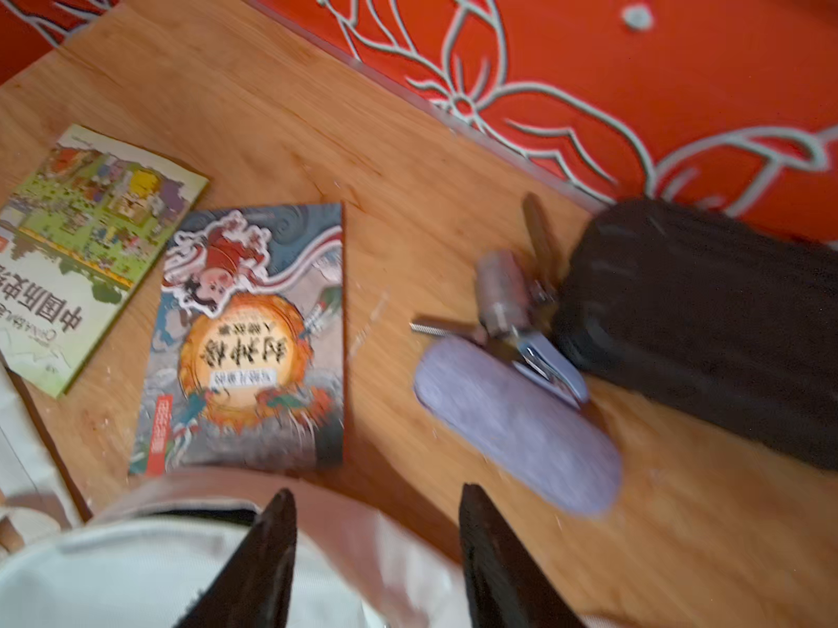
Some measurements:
Q: Should the operator aim the camera further right or left to frame the case at [732, 336] in the middle?
A: right
Q: Relative to the gripper in the camera image, which side does the pouch at [520, 419] occupy, left or right?
A: right
